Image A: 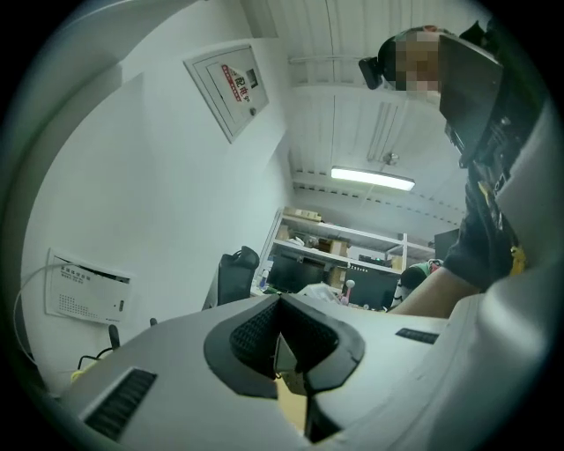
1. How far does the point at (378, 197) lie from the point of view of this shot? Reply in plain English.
Along the camera's viewing axis, the point at (378, 197) is 2.32 m out.
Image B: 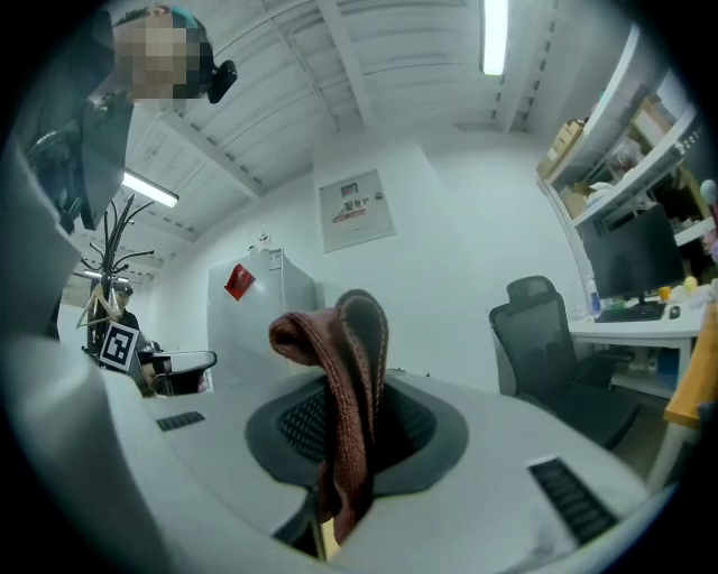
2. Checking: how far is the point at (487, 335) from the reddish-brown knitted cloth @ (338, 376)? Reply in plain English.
The actual distance between the point at (487, 335) and the reddish-brown knitted cloth @ (338, 376) is close to 1.00 m.
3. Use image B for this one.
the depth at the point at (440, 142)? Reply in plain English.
The point at (440, 142) appears at a camera distance of 1.29 m.
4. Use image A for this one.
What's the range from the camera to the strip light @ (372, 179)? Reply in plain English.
The camera sees the strip light @ (372, 179) at a depth of 1.53 m.
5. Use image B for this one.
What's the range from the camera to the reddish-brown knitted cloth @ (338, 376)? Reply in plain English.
The reddish-brown knitted cloth @ (338, 376) sits 0.08 m from the camera.
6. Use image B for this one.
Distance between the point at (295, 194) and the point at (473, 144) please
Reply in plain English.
Taking depth into account, the point at (295, 194) and the point at (473, 144) are 1.91 m apart.
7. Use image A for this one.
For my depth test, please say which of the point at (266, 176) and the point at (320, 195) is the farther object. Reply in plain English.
Of the point at (266, 176) and the point at (320, 195), the one farther from the camera is the point at (320, 195).
